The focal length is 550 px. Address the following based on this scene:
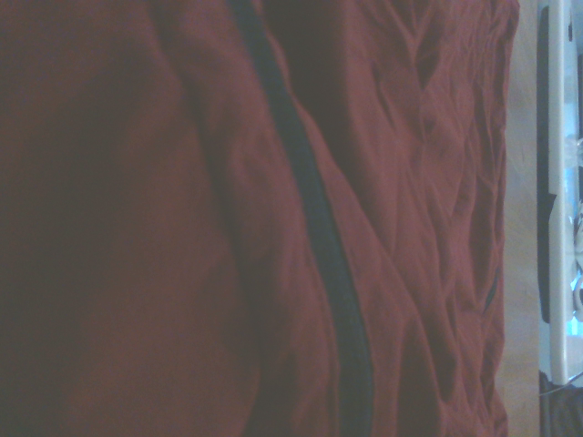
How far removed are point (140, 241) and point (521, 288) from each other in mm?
541

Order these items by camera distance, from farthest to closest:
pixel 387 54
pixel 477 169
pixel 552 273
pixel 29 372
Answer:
pixel 552 273 → pixel 477 169 → pixel 387 54 → pixel 29 372

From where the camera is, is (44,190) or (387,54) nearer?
(44,190)

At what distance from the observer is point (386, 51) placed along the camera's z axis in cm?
19.5

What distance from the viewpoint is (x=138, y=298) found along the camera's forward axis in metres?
0.106

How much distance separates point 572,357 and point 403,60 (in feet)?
2.639

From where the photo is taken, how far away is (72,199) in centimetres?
9.5

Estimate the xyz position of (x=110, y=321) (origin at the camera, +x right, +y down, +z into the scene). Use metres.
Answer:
(-0.032, 0.018, 0.101)

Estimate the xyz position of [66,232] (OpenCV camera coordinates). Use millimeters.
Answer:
(-38, 1, 94)

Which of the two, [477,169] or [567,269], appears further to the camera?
[567,269]

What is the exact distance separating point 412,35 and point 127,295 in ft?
0.515

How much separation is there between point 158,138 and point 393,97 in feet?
0.382

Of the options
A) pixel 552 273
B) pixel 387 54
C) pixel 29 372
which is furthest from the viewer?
pixel 552 273

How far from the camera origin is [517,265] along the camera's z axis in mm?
550

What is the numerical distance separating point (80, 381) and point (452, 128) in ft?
0.791

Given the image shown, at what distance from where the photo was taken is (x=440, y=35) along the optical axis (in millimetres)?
238

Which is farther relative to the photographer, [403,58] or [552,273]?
[552,273]

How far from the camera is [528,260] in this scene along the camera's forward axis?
0.624 meters

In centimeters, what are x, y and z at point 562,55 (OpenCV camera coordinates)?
(44.9, -28.0, 91.2)

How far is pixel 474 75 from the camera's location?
35.7 centimetres

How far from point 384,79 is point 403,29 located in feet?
0.078

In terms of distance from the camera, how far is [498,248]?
0.385 m

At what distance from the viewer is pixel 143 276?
0.107 metres
